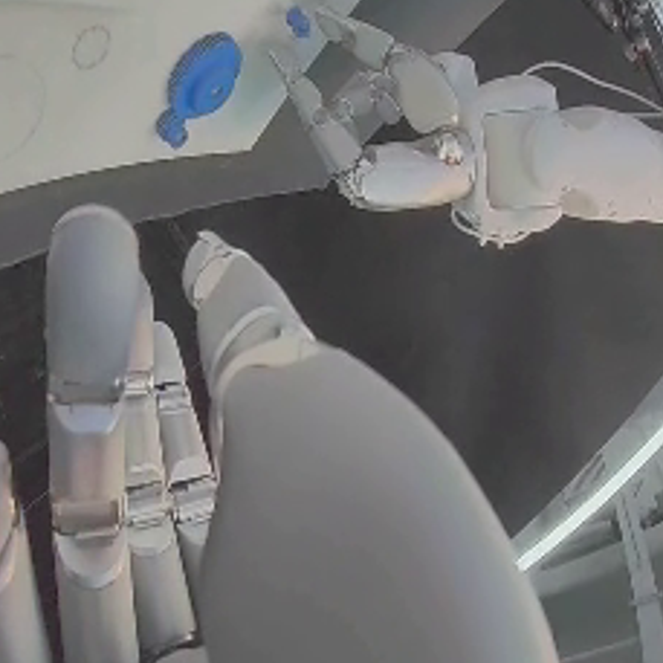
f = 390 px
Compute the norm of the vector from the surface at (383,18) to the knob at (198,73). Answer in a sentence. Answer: The straight-line distance between the surface at (383,18) and the knob at (198,73) is 0.246 meters.
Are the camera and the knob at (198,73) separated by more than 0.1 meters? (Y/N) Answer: Y
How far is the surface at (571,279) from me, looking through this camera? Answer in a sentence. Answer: The photo places the surface at (571,279) at a depth of 0.900 meters.
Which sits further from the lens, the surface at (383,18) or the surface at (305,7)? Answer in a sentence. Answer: Between the surface at (305,7) and the surface at (383,18), the greater distance from the camera belongs to the surface at (383,18).
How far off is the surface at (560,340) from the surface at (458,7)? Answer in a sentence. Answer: The surface at (458,7) and the surface at (560,340) are 0.703 meters apart.
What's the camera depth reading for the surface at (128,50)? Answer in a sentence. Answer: Looking through the camera, the surface at (128,50) is about 0.200 meters away.
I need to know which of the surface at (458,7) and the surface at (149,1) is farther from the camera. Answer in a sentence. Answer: From the camera's viewpoint, the farther of the surface at (458,7) and the surface at (149,1) is the surface at (458,7).
